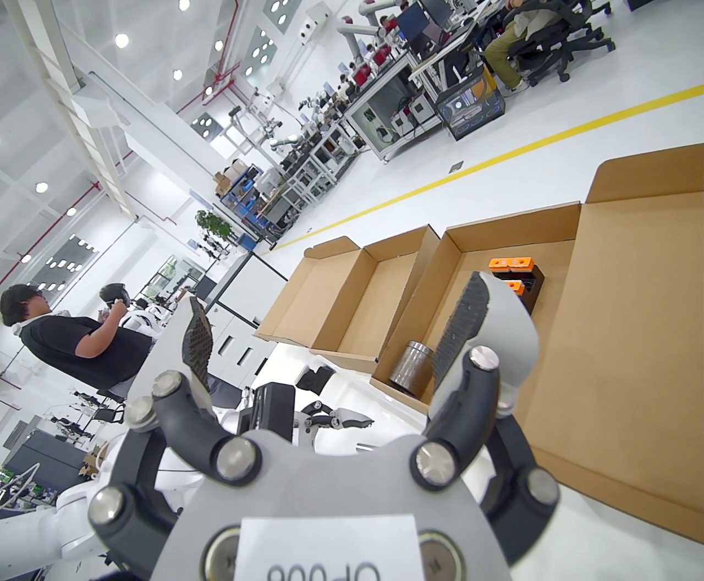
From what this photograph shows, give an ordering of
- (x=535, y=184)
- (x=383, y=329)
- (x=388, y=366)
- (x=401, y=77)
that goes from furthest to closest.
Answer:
(x=401, y=77), (x=535, y=184), (x=383, y=329), (x=388, y=366)

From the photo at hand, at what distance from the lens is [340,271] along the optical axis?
726 mm

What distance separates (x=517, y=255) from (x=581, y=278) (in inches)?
6.29

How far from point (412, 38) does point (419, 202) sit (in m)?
1.484

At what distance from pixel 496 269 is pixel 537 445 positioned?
0.245m

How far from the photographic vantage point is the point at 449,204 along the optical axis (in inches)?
77.49

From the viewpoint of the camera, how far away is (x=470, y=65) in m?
2.597

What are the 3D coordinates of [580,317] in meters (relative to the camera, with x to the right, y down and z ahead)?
(0.247, 0.035, 0.257)

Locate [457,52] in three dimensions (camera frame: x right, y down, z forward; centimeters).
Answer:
(109.6, -221.6, 233.5)

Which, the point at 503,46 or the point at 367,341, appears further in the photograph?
the point at 503,46

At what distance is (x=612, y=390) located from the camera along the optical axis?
20.6cm

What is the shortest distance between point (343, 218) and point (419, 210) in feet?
4.823

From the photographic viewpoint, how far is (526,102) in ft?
7.026

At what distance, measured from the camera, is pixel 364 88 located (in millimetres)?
3147

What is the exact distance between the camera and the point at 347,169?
5.152m

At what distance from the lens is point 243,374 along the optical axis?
1.532 m

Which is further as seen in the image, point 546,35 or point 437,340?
point 546,35

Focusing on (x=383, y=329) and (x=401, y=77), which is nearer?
(x=383, y=329)

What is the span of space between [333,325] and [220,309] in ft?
3.575

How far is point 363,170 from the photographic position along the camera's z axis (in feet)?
14.015

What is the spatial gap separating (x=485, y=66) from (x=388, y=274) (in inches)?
109.06

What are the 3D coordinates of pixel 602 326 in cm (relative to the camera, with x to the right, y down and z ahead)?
(25.5, 4.2, 23.9)

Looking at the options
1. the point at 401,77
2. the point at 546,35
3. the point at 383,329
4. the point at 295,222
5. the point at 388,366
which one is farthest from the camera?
the point at 295,222
